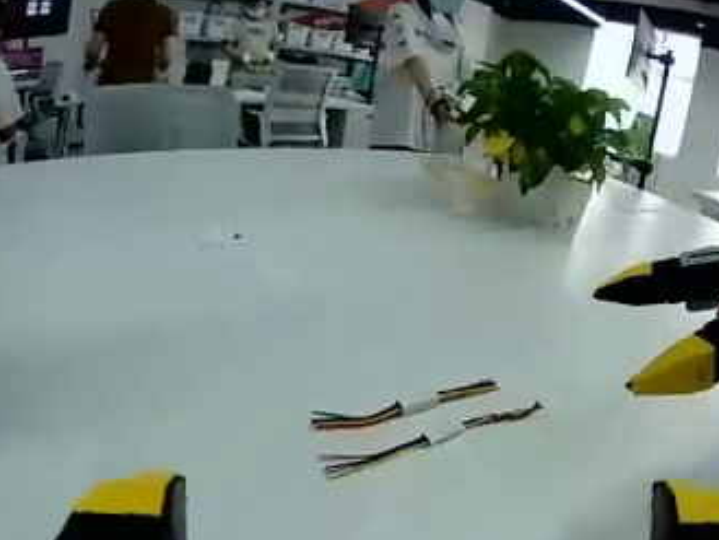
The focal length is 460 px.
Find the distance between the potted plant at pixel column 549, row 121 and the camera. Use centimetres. 75.2
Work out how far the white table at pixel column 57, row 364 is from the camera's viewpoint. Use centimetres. 31.6
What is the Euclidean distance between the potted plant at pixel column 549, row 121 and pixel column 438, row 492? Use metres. 0.702
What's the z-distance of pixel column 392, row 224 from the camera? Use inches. 29.2
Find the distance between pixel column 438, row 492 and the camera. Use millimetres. 264
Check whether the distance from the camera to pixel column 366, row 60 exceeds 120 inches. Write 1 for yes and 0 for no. 1
